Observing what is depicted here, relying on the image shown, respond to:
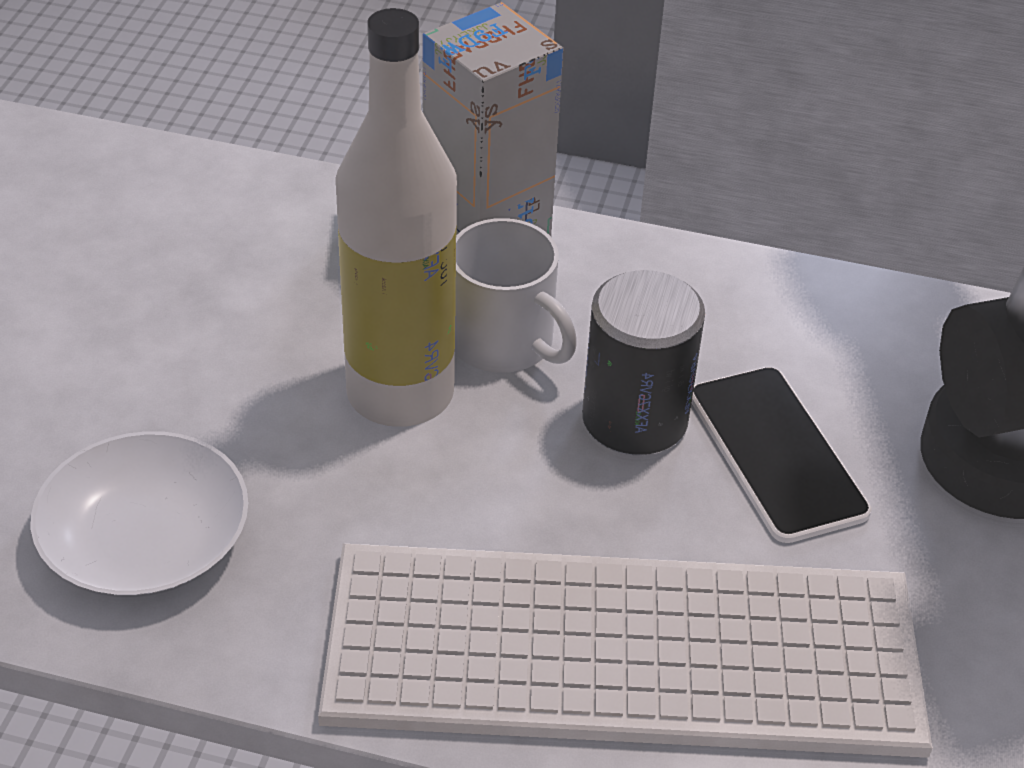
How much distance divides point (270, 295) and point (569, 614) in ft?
1.215

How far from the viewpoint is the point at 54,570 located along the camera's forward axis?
1.040 meters

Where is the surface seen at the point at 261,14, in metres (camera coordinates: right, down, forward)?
(-0.472, -0.696, 3.195)

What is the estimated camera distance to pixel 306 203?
1.337m

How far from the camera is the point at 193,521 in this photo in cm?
109.9

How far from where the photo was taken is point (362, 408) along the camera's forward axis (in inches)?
46.07

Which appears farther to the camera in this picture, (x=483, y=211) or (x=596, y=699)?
(x=483, y=211)

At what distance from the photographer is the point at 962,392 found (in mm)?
1106

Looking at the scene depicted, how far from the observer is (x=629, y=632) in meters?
1.032

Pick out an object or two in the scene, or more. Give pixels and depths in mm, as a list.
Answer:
- bowl [139, 513]: 1102 mm
- bottle [397, 241]: 1052 mm

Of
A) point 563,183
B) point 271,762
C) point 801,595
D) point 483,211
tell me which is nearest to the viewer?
point 801,595

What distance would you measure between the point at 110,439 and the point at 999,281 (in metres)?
1.651

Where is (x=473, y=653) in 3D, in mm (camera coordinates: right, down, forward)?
(-23, 162, 1019)

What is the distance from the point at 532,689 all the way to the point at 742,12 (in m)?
1.448

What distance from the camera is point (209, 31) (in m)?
3.150

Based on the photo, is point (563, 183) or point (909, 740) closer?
point (909, 740)

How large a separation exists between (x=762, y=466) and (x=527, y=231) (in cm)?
23.6

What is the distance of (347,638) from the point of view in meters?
1.022
